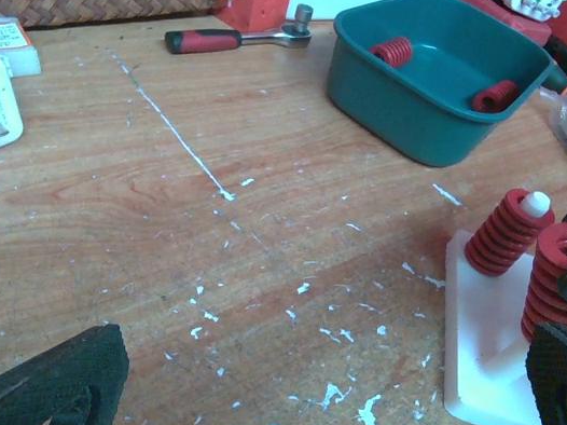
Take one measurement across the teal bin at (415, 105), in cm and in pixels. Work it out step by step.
Actual size ≈ 15.9 cm
Edge pixels: (341, 13), (502, 120)
Size in the image = √((502 - 341)² + (120 - 13)²) = 193 px
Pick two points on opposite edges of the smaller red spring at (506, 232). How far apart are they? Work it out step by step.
Actual size ≈ 2.8 cm
Edge pixels: (489, 216), (525, 250)
Size in the image = √((525 - 489)² + (250 - 216)²) = 50 px
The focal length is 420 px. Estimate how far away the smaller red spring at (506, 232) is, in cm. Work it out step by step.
Distance from the camera = focal length · actual size / size in the image = 420 · 2.8 / 50 = 23.5 cm
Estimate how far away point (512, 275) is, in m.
0.270
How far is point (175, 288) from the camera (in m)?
0.216
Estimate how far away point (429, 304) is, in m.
0.255
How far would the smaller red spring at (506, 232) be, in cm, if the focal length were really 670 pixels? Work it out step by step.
Distance from the camera = focal length · actual size / size in the image = 670 · 2.8 / 50 = 37.5 cm
